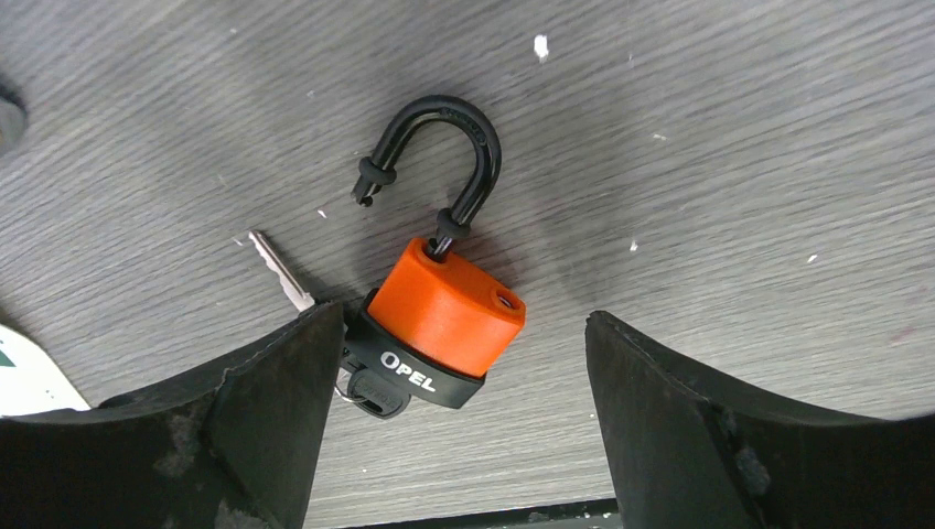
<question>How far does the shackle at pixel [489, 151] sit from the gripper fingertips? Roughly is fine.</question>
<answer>5 centimetres</answer>
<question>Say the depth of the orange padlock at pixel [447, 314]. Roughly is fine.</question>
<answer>14 centimetres</answer>
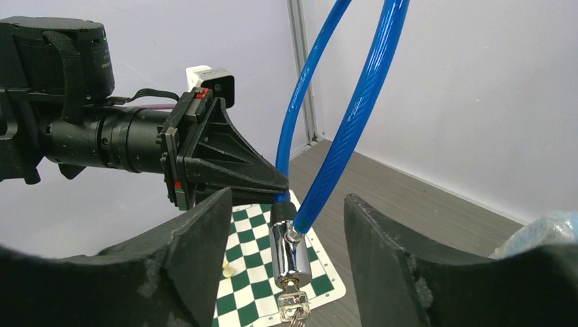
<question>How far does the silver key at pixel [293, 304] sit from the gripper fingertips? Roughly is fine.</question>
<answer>7 centimetres</answer>
